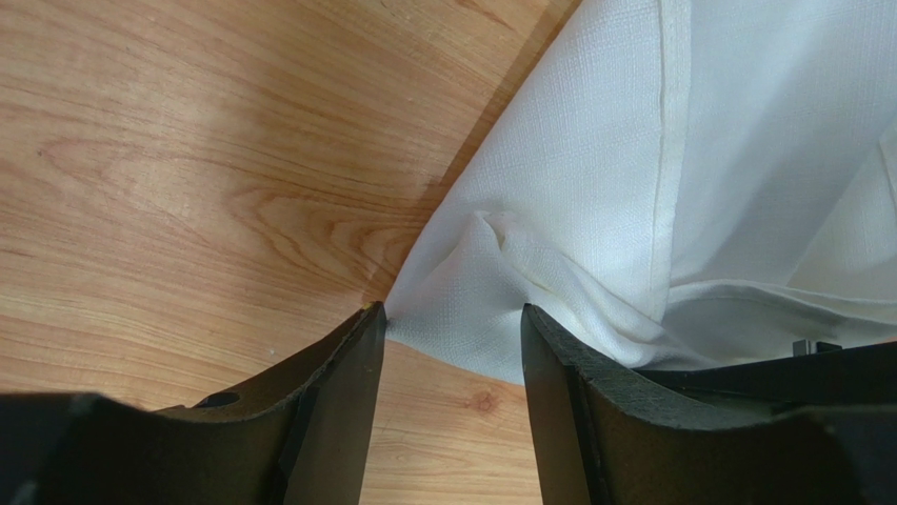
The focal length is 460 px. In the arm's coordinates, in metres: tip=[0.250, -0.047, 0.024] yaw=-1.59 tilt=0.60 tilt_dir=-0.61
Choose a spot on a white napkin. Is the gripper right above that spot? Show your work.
White napkin: at (668, 205)
Going straight down, the gripper lands at: (448, 306)
Offset right in the image: about 0.098 m
Offset up in the image: about 0.025 m
Image right, in the arm's axes = (cos(yaw), sin(yaw)) = (cos(-1.59), sin(-1.59)) = (-0.019, -1.000)
Image up, in the arm's axes = (-sin(yaw), cos(yaw)) = (1.000, -0.019)
Move = offset right * image right + offset up * image up = 0.098 * (-0.019, -1.000) + 0.025 * (1.000, -0.019) = (0.023, -0.098) m
New position = tip + move = (0.250, -0.047) + (0.023, -0.098) = (0.273, -0.145) m
Length of the move = sqrt(0.023^2 + (-0.098)^2) = 0.101 m
Lined up (within 0.02 m)? 0.101 >= 0.02, so no
